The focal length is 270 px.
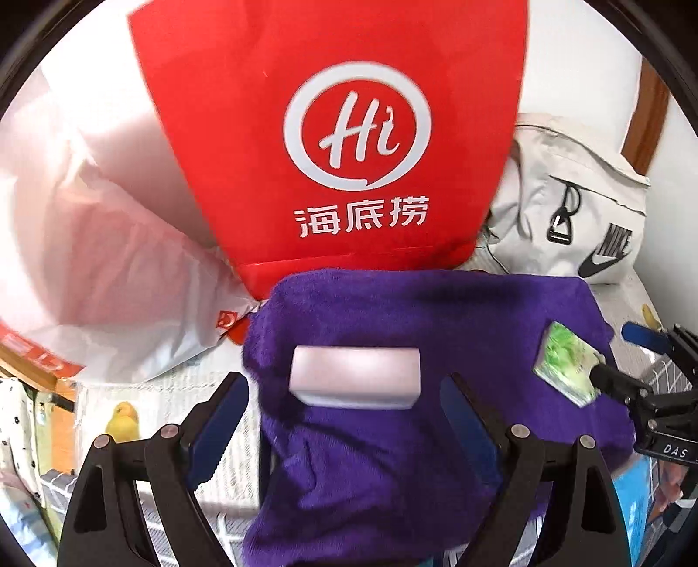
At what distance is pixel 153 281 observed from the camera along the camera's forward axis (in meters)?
0.158

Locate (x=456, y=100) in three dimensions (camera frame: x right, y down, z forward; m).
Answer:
(0.065, -0.117, 0.113)

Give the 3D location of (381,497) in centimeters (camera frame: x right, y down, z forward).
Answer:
(2.6, 13.7, 15.1)

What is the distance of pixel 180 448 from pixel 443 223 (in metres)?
0.216

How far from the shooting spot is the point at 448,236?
21.1 centimetres

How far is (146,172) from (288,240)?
0.637ft

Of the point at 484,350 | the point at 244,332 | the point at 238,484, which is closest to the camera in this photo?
the point at 238,484

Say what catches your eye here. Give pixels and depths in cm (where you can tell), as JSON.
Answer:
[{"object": "grey Nike bag", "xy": [580, 218]}, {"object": "purple towel", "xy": [436, 314], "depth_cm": 23.2}, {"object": "pale pink block", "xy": [355, 382], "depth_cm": 15.5}, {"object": "red bag", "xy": [331, 131], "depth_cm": 12.7}, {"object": "translucent plastic bag", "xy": [100, 271]}]

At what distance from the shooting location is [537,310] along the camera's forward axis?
22.3 cm

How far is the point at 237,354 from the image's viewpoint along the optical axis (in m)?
0.228

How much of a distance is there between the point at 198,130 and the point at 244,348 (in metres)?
0.168

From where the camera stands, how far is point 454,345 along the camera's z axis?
0.718 feet

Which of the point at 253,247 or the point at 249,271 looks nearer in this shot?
the point at 253,247

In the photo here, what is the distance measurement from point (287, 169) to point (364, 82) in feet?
0.227

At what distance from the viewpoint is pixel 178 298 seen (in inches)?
7.27

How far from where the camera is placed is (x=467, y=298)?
22.9 centimetres

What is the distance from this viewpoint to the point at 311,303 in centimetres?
22.4

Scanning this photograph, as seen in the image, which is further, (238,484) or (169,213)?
(169,213)
